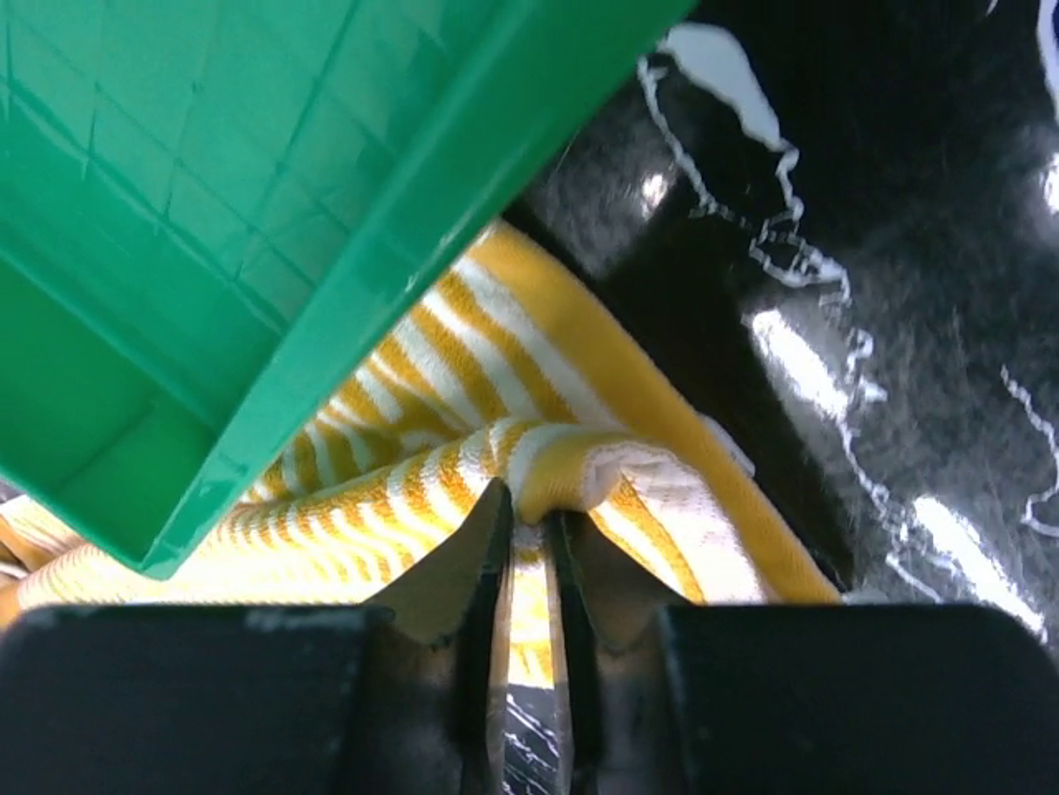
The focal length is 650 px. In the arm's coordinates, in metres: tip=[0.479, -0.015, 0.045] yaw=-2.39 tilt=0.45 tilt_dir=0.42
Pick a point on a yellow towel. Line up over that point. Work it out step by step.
Yellow towel: at (508, 380)
Going straight down, the gripper lands at: (574, 413)
Offset right in the image ≈ -0.019 m
Offset up in the image ≈ 0.005 m
Image right, in the arm's axes = (cos(yaw), sin(yaw)) = (cos(-2.39), sin(-2.39)) = (-0.731, -0.683)
Image up, in the arm's axes = (-sin(yaw), cos(yaw)) = (0.683, -0.731)
Move = offset right * image right + offset up * image up = -0.019 * (-0.731, -0.683) + 0.005 * (0.683, -0.731) = (0.017, 0.009) m
Goal = tip + move = (0.479, -0.015) + (0.017, 0.009) = (0.496, -0.006) m
Distance to move = sqrt(0.017^2 + 0.009^2) = 0.019 m
Already lined up (within 0.02 m)? 0.019 < 0.02, so yes
